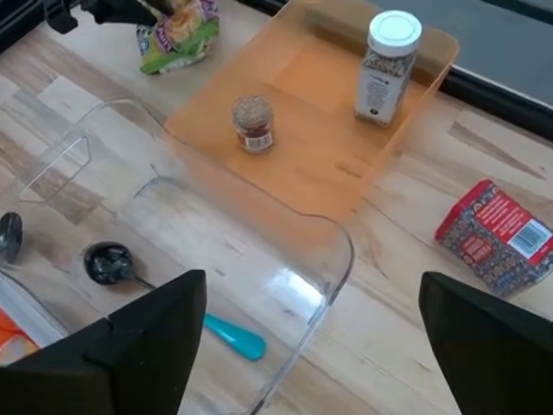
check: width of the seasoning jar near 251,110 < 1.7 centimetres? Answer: no
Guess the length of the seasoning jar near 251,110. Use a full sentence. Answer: The span of the seasoning jar near 251,110 along its longest direction is 6.1 centimetres.
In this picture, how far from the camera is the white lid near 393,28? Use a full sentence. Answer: Along the camera's viewing axis, the white lid near 393,28 is 34.2 centimetres out.
